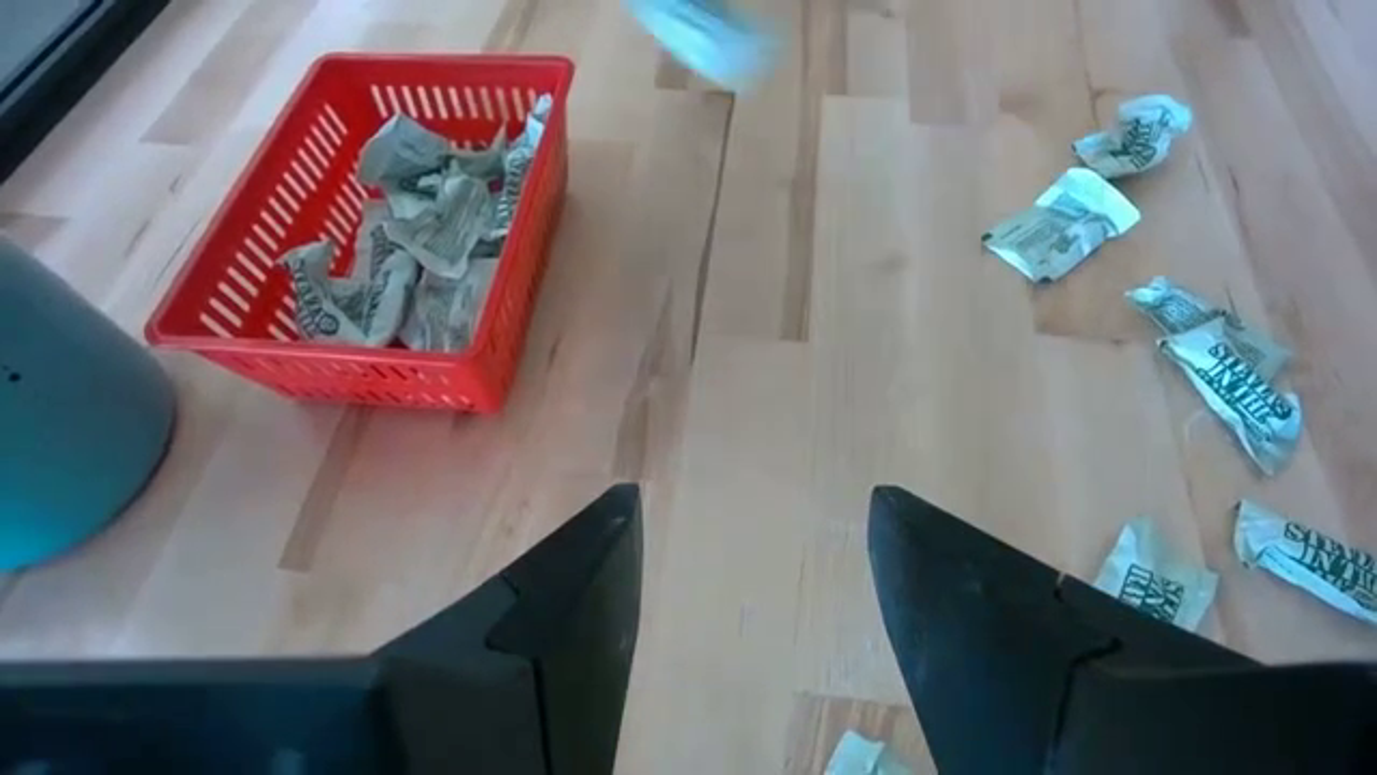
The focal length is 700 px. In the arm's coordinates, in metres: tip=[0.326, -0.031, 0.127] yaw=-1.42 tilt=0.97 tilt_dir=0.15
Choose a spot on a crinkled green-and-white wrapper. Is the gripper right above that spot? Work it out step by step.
Crinkled green-and-white wrapper: at (1330, 569)
Spot straight below the gripper: (733, 695)
Gap right in the picture: about 0.180 m
Gap up in the picture: about 0.029 m
Picture right, in the arm's axes = (cos(yaw), sin(yaw)) = (cos(-1.42), sin(-1.42)) = (0.150, -0.989)
Picture up, in the arm's axes = (-sin(yaw), cos(yaw)) = (0.989, 0.150)
Move = gap right * picture right + gap up * picture up = 0.180 * (0.150, -0.989) + 0.029 * (0.989, 0.150) = (0.056, -0.174) m
Goal = tip + move = (0.326, -0.031) + (0.056, -0.174) = (0.382, -0.205) m
Distance to move = sqrt(0.056^2 + (-0.174)^2) = 0.183 m
Lined up (within 0.02 m)? 0.183 >= 0.02, so no
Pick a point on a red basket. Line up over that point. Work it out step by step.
Red basket: at (222, 319)
Spot straight below the gripper: (733, 695)
Gap right in the picture: about -0.177 m
Gap up in the picture: about 0.116 m
Picture right, in the arm's axes = (cos(yaw), sin(yaw)) = (cos(-1.42), sin(-1.42)) = (0.150, -0.989)
Picture up, in the arm's axes = (-sin(yaw), cos(yaw)) = (0.989, 0.150)
Move = gap right * picture right + gap up * picture up = -0.177 * (0.150, -0.989) + 0.116 * (0.989, 0.150) = (0.088, 0.192) m
Goal = tip + move = (0.326, -0.031) + (0.088, 0.192) = (0.414, 0.161) m
Distance to move = sqrt(0.088^2 + 0.192^2) = 0.211 m
Lined up before moving (within 0.02 m)? 0.211 >= 0.02, so no
